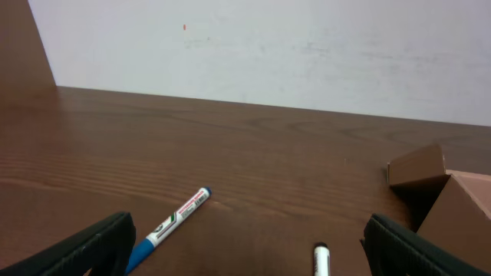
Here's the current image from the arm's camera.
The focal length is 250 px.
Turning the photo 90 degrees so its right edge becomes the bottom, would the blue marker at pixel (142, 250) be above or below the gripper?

Above.

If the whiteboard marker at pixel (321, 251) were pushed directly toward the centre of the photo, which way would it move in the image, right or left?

Left.

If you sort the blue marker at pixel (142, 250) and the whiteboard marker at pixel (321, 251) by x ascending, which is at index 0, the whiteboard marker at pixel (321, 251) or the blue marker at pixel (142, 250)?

The blue marker.

